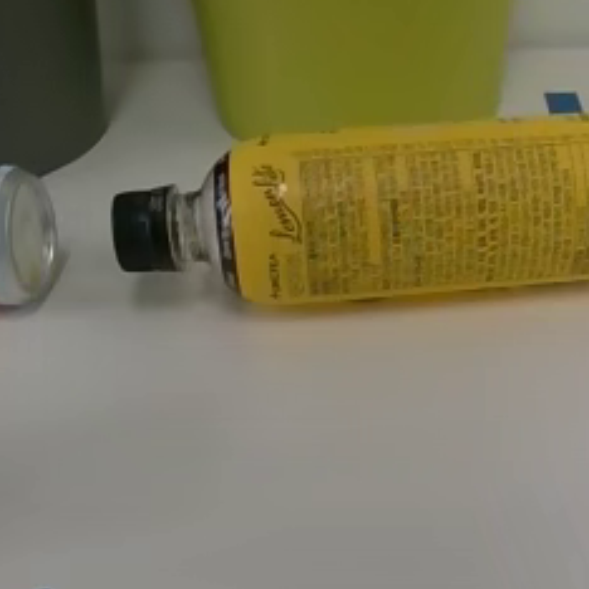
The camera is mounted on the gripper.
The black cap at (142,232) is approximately 2.0 cm in width.
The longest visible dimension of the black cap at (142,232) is 2.8 cm.
